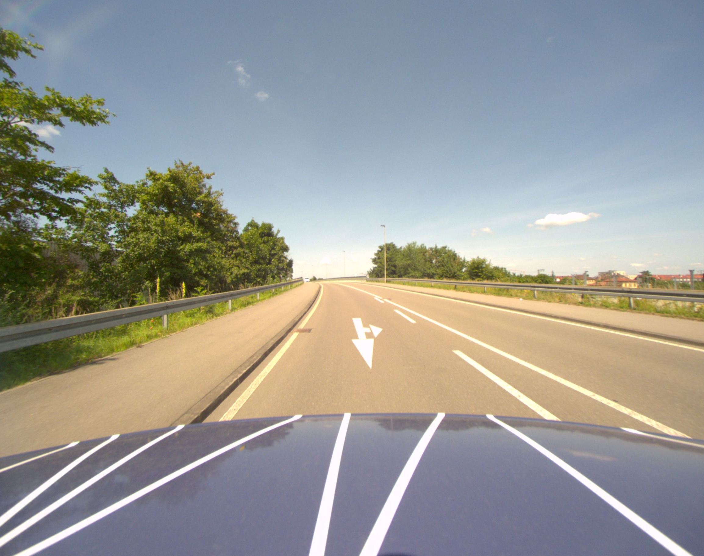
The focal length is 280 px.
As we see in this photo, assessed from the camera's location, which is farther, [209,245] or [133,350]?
[209,245]

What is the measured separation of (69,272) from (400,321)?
30.7ft

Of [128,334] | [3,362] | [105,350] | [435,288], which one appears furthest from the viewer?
[435,288]

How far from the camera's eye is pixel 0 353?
3468 millimetres

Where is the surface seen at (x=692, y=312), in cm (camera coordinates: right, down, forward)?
(951, 95, 791)

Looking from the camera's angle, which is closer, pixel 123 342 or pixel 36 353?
pixel 36 353

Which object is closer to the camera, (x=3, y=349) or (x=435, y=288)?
(x=3, y=349)

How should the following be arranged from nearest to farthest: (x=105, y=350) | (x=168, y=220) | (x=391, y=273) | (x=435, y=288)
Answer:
(x=105, y=350), (x=168, y=220), (x=435, y=288), (x=391, y=273)

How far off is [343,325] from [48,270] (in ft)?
23.7

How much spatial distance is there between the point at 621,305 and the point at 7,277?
17.1 m

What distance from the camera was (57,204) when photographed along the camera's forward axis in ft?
21.6

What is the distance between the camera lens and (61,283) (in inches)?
287

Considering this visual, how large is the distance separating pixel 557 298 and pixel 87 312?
1843cm

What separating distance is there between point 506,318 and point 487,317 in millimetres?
585

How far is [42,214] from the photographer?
6.77 meters

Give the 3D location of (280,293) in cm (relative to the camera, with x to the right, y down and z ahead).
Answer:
(-507, 112, 1968)

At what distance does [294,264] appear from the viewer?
49835 millimetres

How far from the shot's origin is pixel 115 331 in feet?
16.8

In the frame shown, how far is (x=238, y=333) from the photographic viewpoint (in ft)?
24.0

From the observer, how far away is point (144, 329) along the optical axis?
689 centimetres

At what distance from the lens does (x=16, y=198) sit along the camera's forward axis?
244 inches

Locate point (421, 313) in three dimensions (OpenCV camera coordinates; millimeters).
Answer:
(2811, 1428, 11247)

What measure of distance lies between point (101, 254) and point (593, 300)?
18.1m
